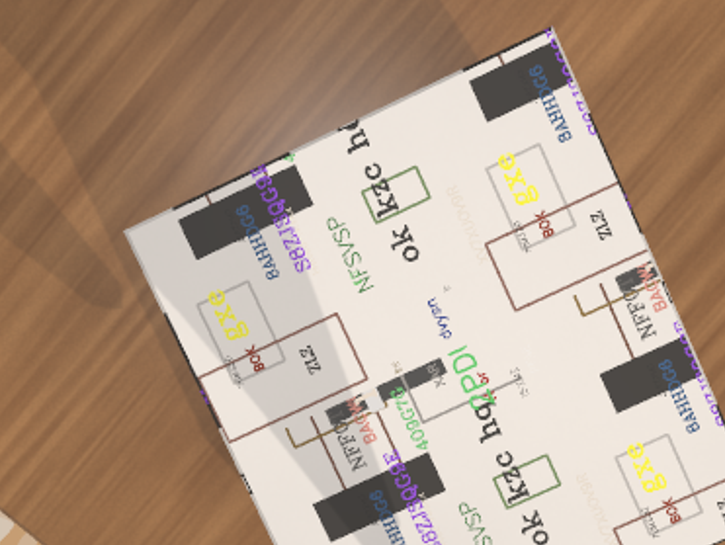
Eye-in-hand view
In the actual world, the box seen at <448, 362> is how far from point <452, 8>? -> 3.5in
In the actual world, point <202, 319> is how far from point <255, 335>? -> 0.4in
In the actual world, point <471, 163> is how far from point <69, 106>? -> 3.9in
